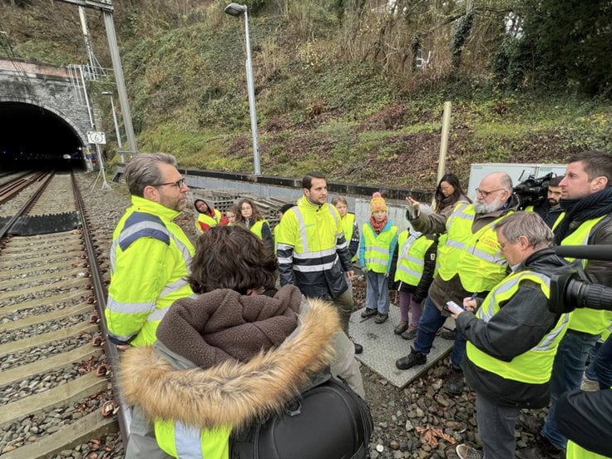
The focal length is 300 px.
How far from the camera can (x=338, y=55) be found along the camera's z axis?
1695cm

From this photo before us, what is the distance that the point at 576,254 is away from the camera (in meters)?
1.12

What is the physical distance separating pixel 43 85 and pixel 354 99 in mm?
26938

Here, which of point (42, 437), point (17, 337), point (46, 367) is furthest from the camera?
point (17, 337)

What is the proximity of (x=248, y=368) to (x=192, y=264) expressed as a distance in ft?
2.27

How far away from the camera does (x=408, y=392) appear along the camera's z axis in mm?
2966

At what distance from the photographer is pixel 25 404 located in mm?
2831

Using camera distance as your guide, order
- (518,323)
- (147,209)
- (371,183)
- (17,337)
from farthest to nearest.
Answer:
(371,183) → (17,337) → (147,209) → (518,323)

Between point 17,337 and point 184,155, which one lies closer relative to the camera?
point 17,337

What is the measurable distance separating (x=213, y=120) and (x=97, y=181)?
8.71 meters

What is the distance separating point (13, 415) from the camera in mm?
2728

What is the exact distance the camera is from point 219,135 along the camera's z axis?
19332 mm

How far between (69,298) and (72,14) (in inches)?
1626

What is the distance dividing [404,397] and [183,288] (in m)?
2.36

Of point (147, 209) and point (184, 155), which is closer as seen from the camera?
point (147, 209)

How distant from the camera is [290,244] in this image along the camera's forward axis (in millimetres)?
3191

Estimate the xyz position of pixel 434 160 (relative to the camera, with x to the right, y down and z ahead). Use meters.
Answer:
(3.63, -1.93, 8.15)

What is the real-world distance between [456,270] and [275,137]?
528 inches

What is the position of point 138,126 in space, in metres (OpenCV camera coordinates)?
(-15.02, -9.27, 27.52)

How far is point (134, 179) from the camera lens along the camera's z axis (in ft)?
7.20

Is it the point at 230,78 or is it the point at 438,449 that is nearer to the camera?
the point at 438,449

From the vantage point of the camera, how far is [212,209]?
20.3 feet

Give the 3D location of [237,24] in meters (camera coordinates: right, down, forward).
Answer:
(-5.71, -17.29, 25.27)
